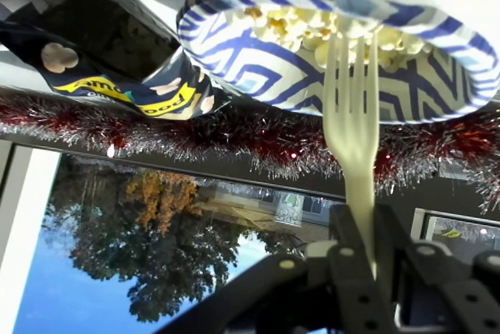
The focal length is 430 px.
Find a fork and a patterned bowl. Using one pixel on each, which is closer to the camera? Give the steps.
Fork: pixel (350, 117), depth ≈ 16.9 cm
Patterned bowl: pixel (443, 85), depth ≈ 21.8 cm
Compare the depths: 16.9 < 21.8
Closer: fork
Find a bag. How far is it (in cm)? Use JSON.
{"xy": [102, 51], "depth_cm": 21.5}
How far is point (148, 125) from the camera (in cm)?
61.5
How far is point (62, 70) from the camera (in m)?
0.250
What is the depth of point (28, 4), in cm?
21.5
